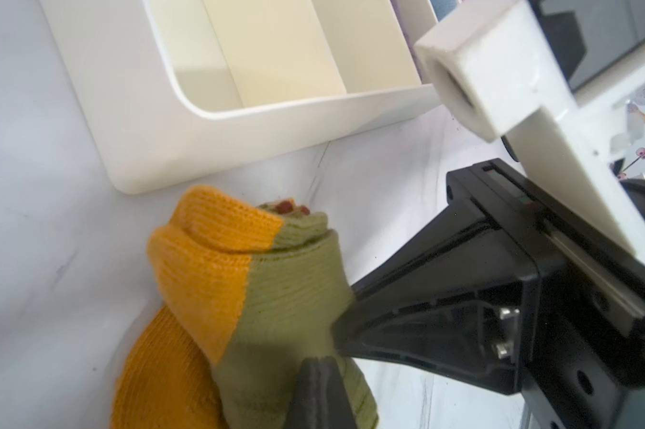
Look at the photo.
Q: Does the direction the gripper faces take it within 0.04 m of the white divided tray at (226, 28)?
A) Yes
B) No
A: B) No
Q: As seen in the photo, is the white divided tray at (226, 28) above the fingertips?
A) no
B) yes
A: B) yes
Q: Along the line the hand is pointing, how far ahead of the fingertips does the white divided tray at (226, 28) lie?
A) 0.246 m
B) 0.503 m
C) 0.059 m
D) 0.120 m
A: D) 0.120 m
